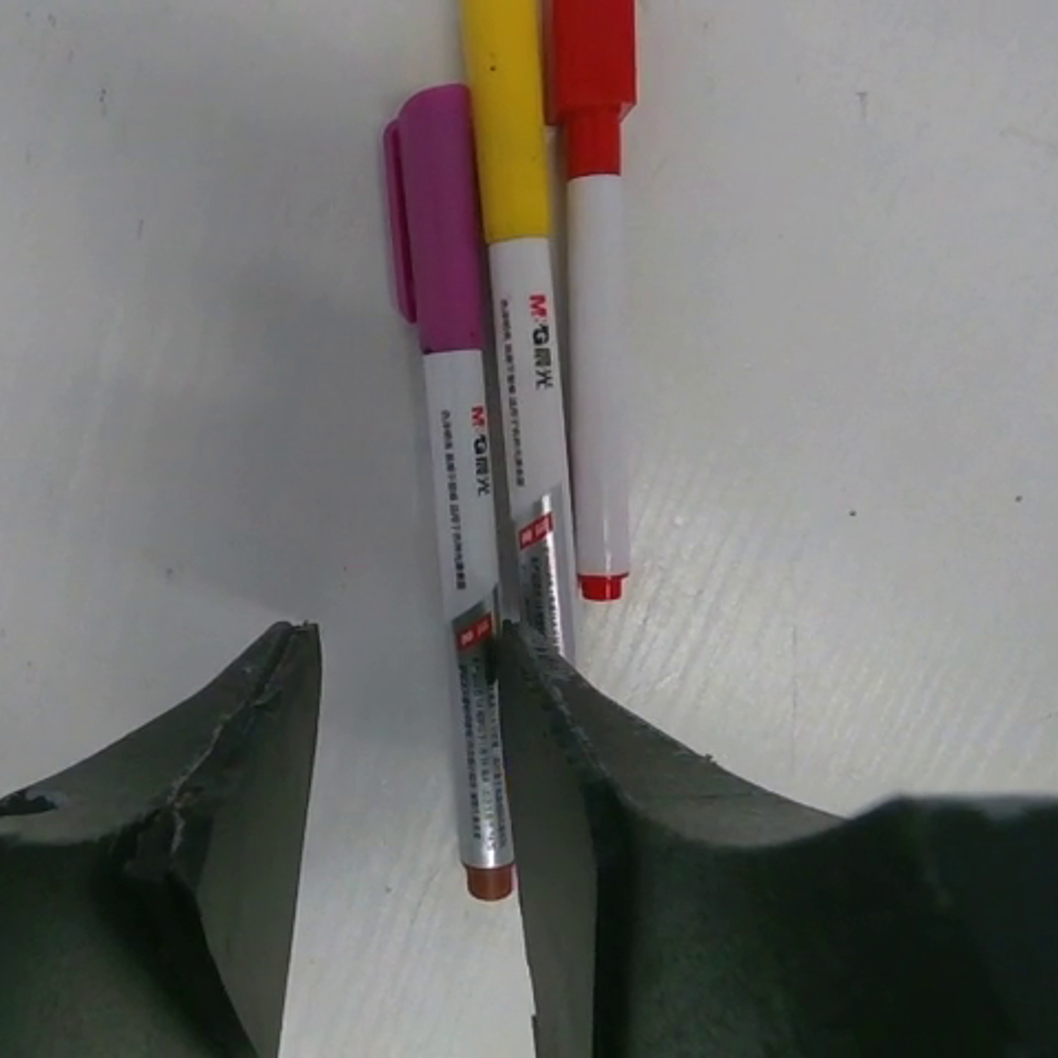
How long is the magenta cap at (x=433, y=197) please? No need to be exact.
My estimate is 4 centimeters.
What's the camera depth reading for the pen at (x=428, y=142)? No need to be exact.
Looks like 14 centimeters.
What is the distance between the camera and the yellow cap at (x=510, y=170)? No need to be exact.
Its depth is about 14 centimeters.
